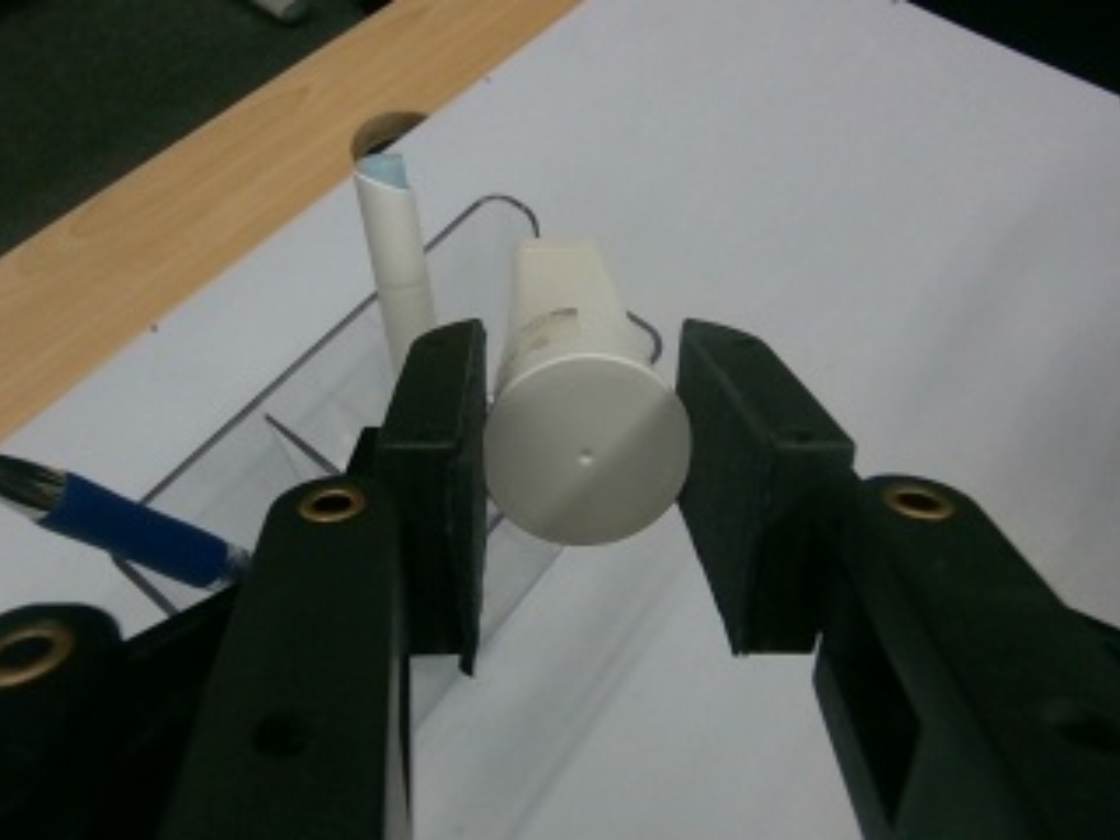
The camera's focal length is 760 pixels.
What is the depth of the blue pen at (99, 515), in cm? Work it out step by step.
Real size ≈ 1.0 cm
Endpoints: (87, 542), (110, 491)
Size in pixels = √((110 - 87)² + (542 - 491)²) = 56 px
Distance from the camera = focal length · real size / size in pixels = 760 · 1.0 / 56 = 13.6 cm
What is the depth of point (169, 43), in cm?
139.4
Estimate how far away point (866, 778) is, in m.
0.070
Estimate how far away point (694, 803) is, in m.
0.227
